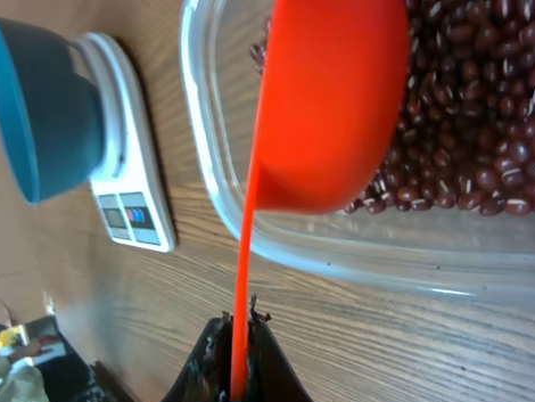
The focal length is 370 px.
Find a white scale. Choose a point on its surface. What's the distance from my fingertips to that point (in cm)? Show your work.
Where the fingertips would meet: at (246, 339), depth ≈ 9.5 cm
White scale: at (125, 178), depth ≈ 36.2 cm
Forward = object depth − fingertip depth = 36.2 − 9.5 = 26.7 cm
Right of the fingertips ≈ -11.9 cm
Down from the fingertips ≈ -6.0 cm
Straight-line distance = √(forward² + right² + down²) = √(26.7² + (-11.9)² + (-6.0)²) = 29.8 cm
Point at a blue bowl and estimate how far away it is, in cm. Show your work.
Position in the image: (47, 106)
Edges: (22, 23), (70, 188)
Apparent size = √((70 − 22)² + (188 − 23)²) = 172 px
Actual size ≈ 13.8 cm
Depth = focal length × actual size ÷ apparent size = 370 × 13.8 ÷ 172 = 29.7 cm
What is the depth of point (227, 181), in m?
0.157
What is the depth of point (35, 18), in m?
0.574
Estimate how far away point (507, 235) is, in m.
0.138
